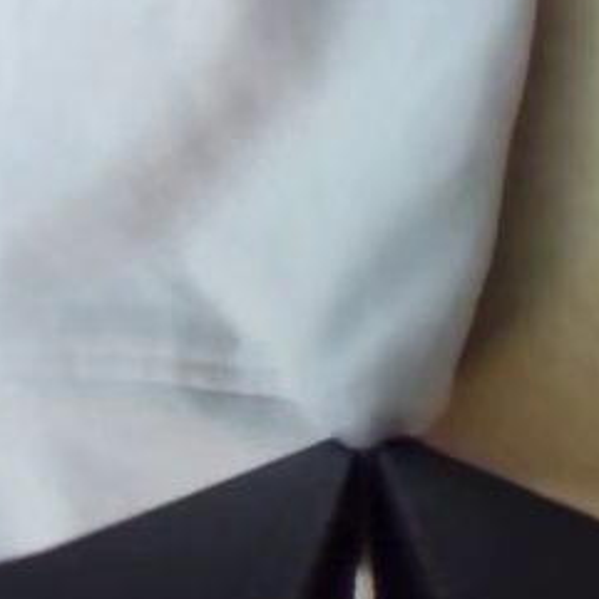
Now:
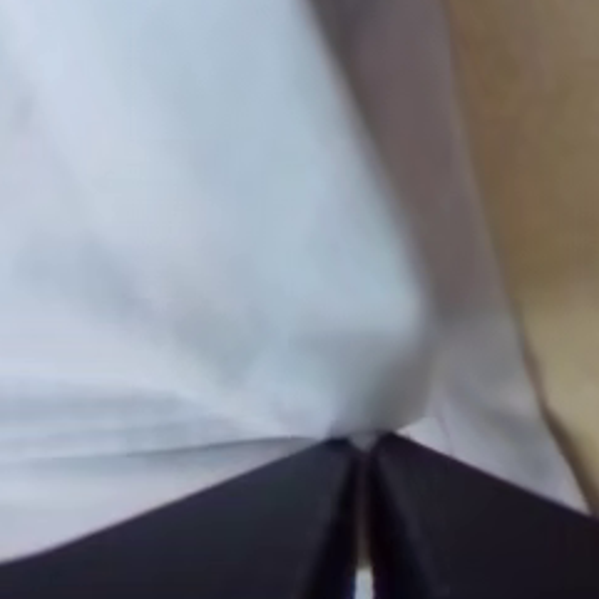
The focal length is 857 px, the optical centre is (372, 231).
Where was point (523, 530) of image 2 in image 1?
on the gripper
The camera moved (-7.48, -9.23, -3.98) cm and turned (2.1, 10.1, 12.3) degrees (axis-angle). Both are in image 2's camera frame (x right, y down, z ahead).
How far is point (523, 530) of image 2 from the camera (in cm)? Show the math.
Same point in image 1: it moves with the camera, so can't triangulate
Estimated depth ≈ 6.6 cm
